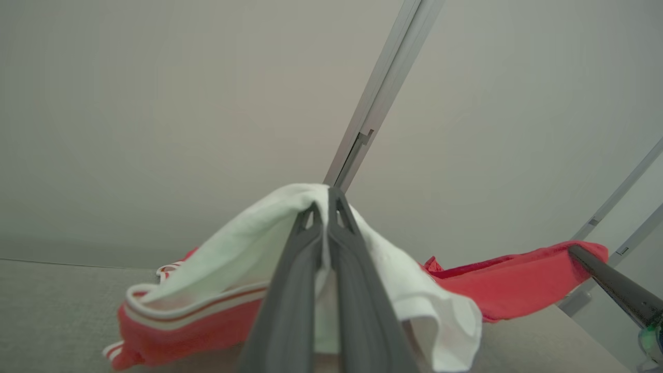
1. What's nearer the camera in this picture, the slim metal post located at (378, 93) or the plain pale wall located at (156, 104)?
plain pale wall
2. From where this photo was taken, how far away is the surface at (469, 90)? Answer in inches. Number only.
19.1
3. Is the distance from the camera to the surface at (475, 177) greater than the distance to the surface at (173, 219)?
Yes
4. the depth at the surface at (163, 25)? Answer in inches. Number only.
12.8
